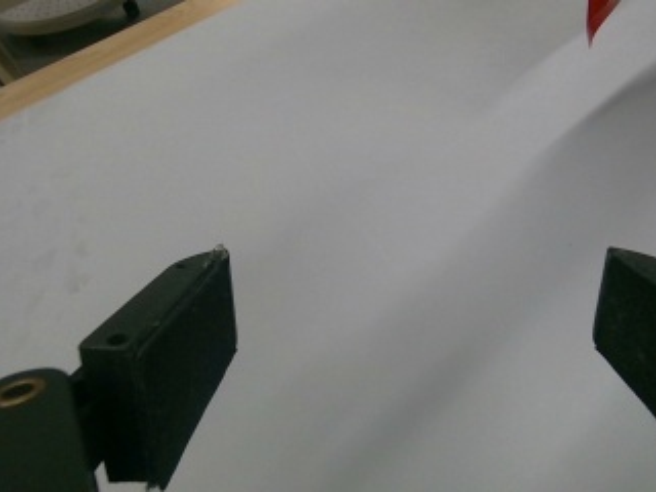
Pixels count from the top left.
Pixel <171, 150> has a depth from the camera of 0.293 m.
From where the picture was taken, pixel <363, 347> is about 0.196 m away.
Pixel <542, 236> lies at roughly 0.209 m from the camera.
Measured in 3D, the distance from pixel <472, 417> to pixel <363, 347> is 0.053 m.
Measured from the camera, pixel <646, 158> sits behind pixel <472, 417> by 0.051 m.
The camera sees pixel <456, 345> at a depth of 0.188 m.
